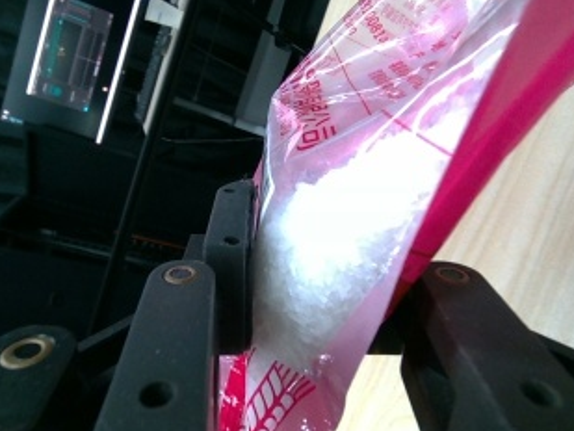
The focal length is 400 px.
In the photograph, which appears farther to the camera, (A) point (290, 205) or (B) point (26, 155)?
(B) point (26, 155)

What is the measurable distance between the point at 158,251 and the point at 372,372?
1.74 meters

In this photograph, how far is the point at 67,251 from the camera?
1698mm

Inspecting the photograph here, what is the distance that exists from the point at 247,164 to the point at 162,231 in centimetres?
50.8

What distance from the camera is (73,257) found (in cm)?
165.9

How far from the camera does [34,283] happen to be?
1591 mm

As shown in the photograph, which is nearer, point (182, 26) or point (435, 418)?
point (435, 418)

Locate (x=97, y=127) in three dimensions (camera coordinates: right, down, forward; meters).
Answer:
(-0.787, -0.366, 1.630)

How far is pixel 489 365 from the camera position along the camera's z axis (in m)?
0.06

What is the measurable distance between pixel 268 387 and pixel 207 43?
1941 mm

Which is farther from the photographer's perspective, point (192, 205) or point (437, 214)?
point (192, 205)

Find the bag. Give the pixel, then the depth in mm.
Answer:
[355,195], 70 mm

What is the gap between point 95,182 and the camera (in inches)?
71.63

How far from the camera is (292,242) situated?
0.08m

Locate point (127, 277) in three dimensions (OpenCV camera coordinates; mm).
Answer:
(-618, 240, 1524)

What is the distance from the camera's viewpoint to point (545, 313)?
0.636ft

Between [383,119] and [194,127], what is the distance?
1.78 meters

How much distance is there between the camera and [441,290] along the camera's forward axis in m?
0.07
